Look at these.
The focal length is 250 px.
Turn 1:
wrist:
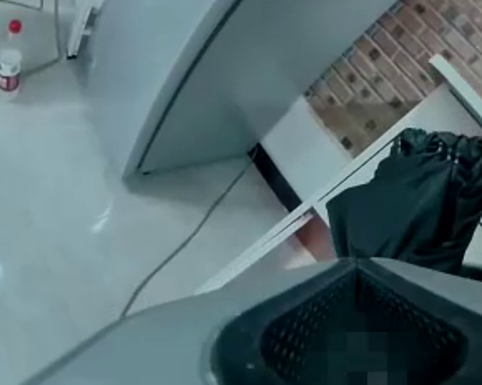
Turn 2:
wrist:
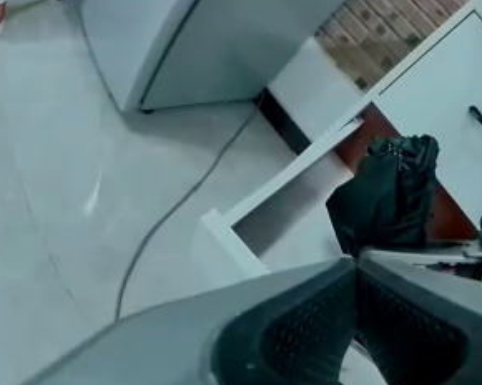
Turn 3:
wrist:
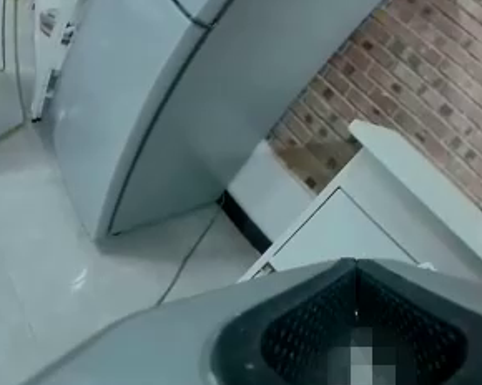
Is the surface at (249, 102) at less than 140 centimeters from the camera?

yes

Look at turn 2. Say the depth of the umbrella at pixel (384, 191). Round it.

I'd say 19 centimeters.

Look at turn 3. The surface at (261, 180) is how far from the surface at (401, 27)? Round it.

About 81 centimeters apart.

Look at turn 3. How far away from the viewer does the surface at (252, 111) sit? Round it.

The surface at (252, 111) sits about 77 centimeters away.

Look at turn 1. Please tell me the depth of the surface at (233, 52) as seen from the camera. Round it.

That's 51 centimeters.

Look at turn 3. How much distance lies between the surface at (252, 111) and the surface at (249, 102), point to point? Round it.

I get 6 centimeters.

